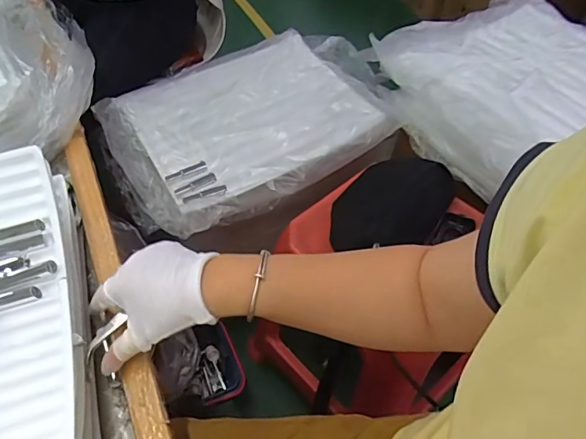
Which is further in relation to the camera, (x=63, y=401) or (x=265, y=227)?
(x=265, y=227)

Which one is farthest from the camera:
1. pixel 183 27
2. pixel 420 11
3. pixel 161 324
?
pixel 420 11

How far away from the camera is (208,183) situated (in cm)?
80.7

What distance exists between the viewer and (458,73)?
876 millimetres

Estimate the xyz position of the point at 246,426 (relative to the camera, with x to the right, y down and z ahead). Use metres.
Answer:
(-0.055, 0.238, 0.531)

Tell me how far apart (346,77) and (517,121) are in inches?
13.08

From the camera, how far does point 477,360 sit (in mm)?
269

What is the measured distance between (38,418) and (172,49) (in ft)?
3.143

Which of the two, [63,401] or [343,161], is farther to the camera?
[343,161]

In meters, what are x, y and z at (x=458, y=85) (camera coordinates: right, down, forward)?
(0.275, -0.227, 0.848)

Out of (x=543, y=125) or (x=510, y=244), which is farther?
(x=543, y=125)

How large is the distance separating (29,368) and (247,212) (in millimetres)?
505

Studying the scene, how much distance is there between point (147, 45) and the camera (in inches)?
42.19

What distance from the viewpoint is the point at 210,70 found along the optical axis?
975mm

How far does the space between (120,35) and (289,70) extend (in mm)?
408

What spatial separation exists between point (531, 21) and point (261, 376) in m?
0.922

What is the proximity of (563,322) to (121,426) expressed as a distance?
35.4cm

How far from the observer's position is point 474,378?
10.73 inches

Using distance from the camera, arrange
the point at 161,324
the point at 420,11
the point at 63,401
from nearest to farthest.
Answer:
1. the point at 63,401
2. the point at 161,324
3. the point at 420,11

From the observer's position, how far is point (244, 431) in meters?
0.518

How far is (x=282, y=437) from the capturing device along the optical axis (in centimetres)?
50.6

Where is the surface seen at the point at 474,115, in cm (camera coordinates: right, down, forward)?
(27.9, -16.2, 78.4)

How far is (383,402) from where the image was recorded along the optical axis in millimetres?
908
